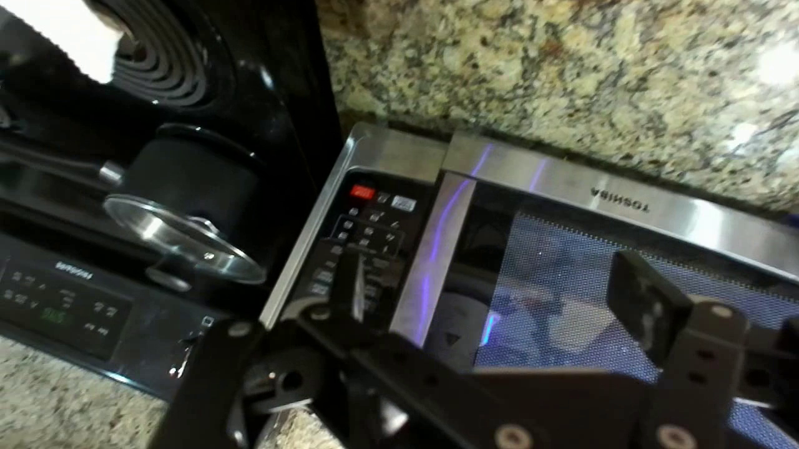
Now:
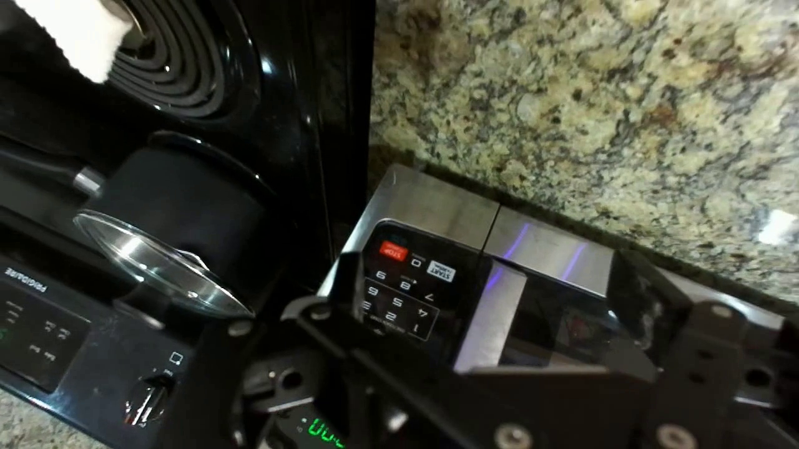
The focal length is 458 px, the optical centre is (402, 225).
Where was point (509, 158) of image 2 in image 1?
[450, 105]
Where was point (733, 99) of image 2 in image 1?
[598, 26]
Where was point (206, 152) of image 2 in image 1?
[204, 136]
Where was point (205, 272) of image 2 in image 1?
[216, 234]
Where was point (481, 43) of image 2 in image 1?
[400, 10]
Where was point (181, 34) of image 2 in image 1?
[164, 37]
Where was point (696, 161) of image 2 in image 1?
[591, 82]
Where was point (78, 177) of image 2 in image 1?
[102, 170]
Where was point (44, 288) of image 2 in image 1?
[89, 275]
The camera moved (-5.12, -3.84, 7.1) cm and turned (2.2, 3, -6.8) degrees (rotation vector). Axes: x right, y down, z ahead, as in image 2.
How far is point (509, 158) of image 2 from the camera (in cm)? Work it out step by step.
In image 1: (450, 105)
Lens distortion: small
Corrected for the turn = (450, 105) rotated by (-2.2, -3, 6.8) degrees = (438, 129)
Shift in x = 438 - 509 = -71 px
Pixels from centre = 438 - 402 = 36 px
Depth = (focal length * move right - pixels from centre * move ahead) / shift = (458 * (-5.12) - 36 * 7.1) / (-71) = (-2344.96 - 255.6) / (-71) = -2600.56 / (-71) = 36.6 cm
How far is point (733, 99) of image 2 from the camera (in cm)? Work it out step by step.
In image 1: (598, 26)
Lens distortion: small
Corrected for the turn = (598, 26) rotated by (-2.2, -3, 6.8) degrees = (588, 73)
Shift in x = 588 - 733 = -145 px
Pixels from centre = 588 - 402 = 186 px
Depth = (focal length * move right - pixels from centre * move ahead) / shift = (458 * (-5.12) - 186 * 7.1) / (-145) = (-2344.96 - 1320.6) / (-145) = -3665.56 / (-145) = 25.3 cm
